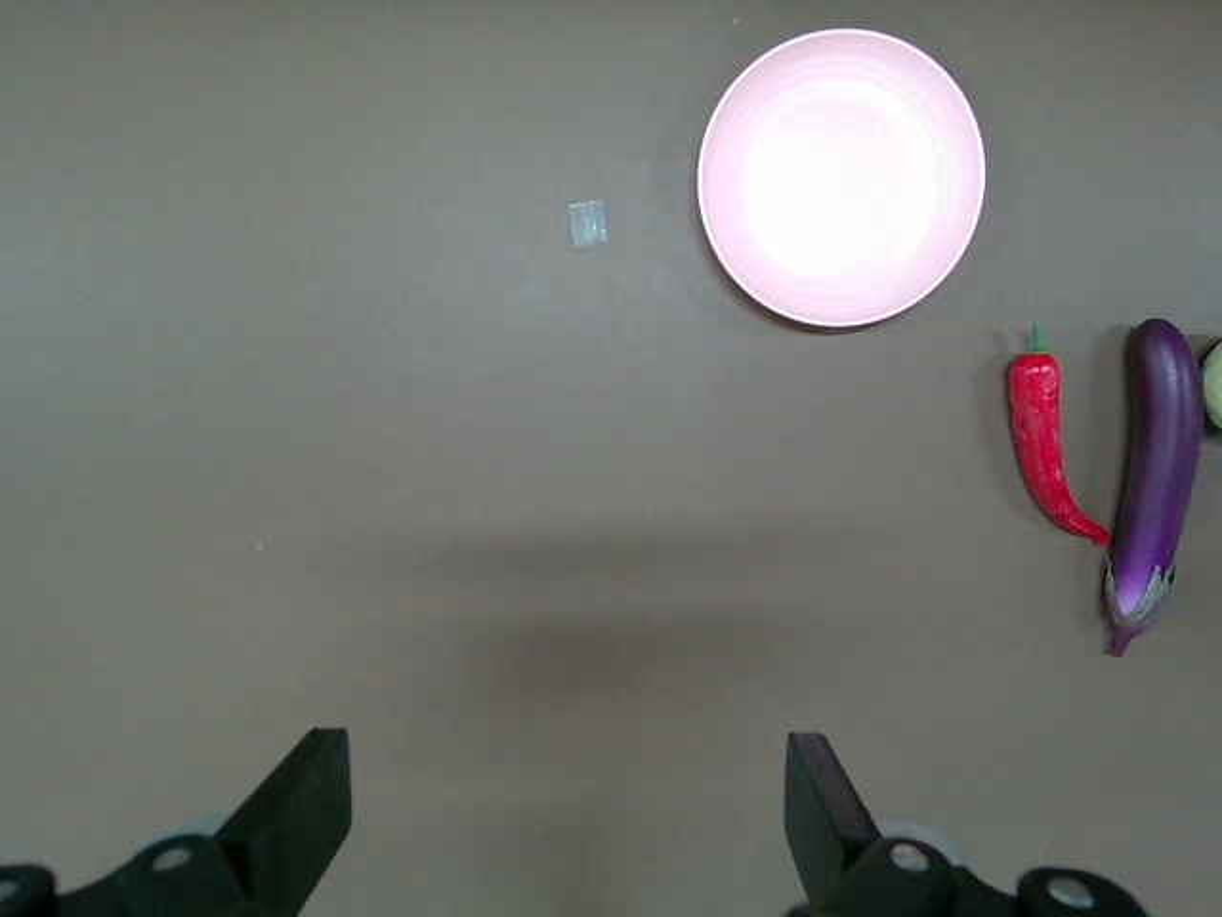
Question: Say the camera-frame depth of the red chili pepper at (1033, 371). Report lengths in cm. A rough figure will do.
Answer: It's about 51 centimetres away.

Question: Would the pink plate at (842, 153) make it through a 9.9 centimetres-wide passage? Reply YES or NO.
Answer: NO

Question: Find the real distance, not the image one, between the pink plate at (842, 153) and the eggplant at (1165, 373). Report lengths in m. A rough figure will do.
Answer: My estimate is 0.27 metres.

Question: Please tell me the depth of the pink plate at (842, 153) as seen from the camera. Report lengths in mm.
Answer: That's 519 millimetres.

